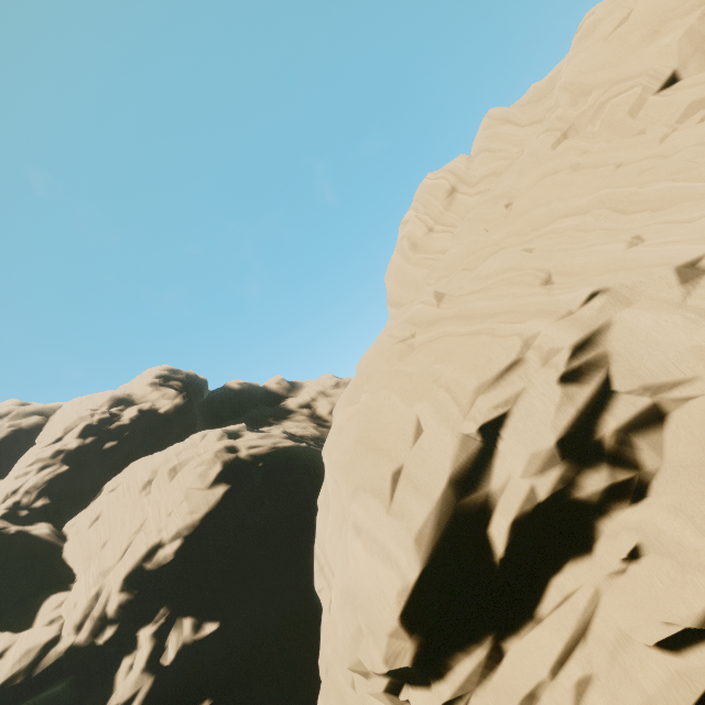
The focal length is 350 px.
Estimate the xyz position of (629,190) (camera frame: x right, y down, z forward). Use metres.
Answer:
(9.20, -5.40, 11.71)

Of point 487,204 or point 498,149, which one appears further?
point 498,149

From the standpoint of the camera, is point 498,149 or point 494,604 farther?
point 498,149

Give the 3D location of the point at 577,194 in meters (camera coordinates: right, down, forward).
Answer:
(8.53, -5.98, 13.34)

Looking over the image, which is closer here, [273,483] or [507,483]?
[507,483]

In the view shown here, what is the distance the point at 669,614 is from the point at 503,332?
631cm

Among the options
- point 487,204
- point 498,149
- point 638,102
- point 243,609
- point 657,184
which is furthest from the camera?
point 243,609

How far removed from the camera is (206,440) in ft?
174

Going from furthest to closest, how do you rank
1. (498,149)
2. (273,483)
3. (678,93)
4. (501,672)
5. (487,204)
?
(273,483)
(498,149)
(487,204)
(678,93)
(501,672)

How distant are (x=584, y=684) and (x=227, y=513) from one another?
43.7 metres

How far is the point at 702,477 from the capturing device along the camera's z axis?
6.82 meters

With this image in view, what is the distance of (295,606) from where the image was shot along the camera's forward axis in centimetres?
4166

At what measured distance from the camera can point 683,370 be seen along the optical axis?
23.2 ft

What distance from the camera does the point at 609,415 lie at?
7.61m

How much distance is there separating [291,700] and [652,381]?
47.0 meters

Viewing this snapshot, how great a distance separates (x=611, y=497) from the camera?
25.8 feet

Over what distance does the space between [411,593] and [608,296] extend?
841 cm

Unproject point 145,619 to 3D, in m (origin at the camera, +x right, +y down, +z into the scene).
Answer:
(-21.77, 28.16, 37.16)

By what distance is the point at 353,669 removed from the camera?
1045 centimetres

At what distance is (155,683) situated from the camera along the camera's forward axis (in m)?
34.6

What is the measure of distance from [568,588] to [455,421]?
4.33 m

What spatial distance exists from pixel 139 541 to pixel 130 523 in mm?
5146

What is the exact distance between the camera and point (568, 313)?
8344 mm
